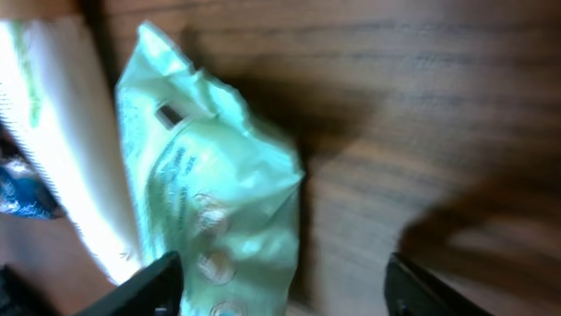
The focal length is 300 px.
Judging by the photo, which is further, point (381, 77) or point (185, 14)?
point (185, 14)

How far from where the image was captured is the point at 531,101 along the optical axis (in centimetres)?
6.7

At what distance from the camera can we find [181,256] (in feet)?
0.318

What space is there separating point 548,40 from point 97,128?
0.161 meters

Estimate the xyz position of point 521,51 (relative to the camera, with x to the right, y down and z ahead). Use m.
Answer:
(0.053, -0.023, 0.065)

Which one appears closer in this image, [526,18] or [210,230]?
[526,18]

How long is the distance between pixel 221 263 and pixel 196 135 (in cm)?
4.3

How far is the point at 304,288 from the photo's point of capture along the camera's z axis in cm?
13.0

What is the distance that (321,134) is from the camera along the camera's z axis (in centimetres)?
9.9

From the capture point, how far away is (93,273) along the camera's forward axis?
0.280m

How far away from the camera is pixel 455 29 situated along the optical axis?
0.228 ft

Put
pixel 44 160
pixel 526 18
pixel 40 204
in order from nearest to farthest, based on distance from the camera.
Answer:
pixel 526 18 → pixel 44 160 → pixel 40 204

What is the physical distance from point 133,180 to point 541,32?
11.7 centimetres

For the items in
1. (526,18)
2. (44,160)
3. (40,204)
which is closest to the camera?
(526,18)

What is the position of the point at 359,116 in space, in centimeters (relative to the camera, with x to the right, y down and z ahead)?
(2.4, -1.2, 9.0)

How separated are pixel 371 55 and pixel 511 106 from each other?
3.6 cm

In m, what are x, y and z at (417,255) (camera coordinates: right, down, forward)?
(0.044, 0.031, 0.096)

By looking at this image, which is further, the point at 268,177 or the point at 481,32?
the point at 268,177

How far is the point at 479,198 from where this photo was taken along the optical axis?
0.262ft

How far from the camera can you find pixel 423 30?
0.073 meters

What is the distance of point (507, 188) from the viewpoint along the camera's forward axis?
75 mm

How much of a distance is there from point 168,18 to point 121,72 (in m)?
0.045

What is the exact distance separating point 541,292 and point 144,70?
134 millimetres
